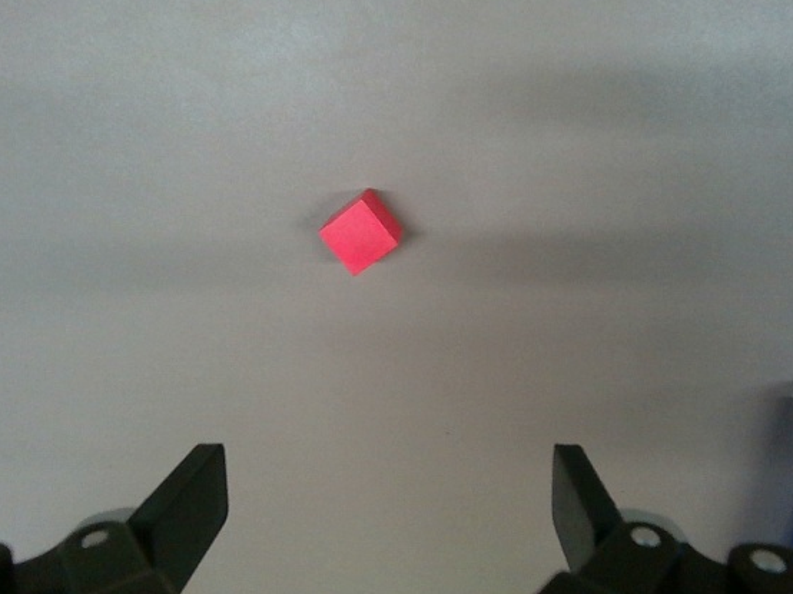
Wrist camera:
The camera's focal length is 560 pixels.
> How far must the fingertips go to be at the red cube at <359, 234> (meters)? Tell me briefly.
From the fingertips, the distance to the red cube at <359, 234> comes to 0.179 meters.
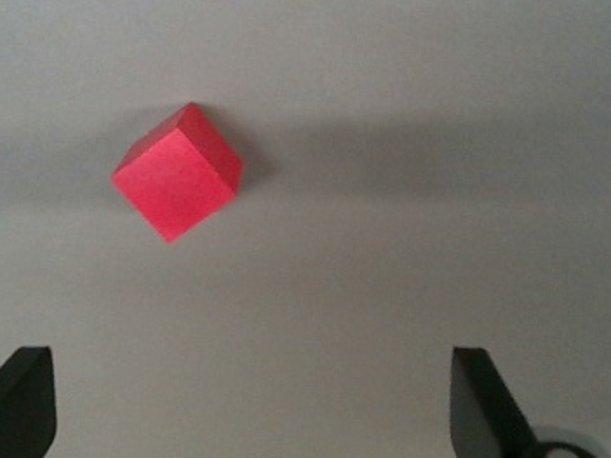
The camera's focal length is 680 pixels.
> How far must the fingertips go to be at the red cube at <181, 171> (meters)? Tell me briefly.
From the fingertips, the distance to the red cube at <181, 171> comes to 0.093 meters.
